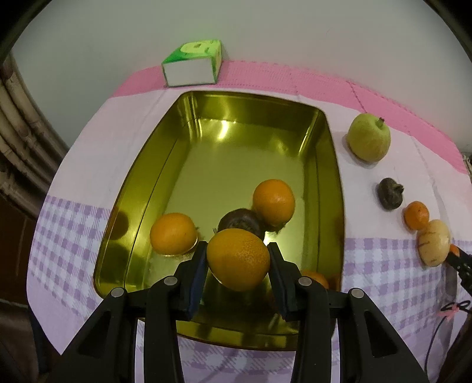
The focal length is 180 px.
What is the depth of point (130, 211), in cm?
14.1
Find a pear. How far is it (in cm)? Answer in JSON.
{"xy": [369, 137], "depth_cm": 16.9}
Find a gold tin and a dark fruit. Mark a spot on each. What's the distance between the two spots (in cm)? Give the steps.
Gold tin: pixel (189, 138), depth ≈ 21.2 cm
Dark fruit: pixel (239, 221), depth ≈ 14.1 cm
Gap across the image ≈ 11.2 cm
Depth gap = 21.2 - 14.1 = 7.1 cm
Total distance = √(gap across the image² + depth gap²) = √(11.2² + 7.1²) = 13.3 cm
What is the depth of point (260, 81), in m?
0.289
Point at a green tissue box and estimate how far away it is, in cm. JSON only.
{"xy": [193, 63], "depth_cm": 24.2}
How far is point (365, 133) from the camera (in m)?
0.171
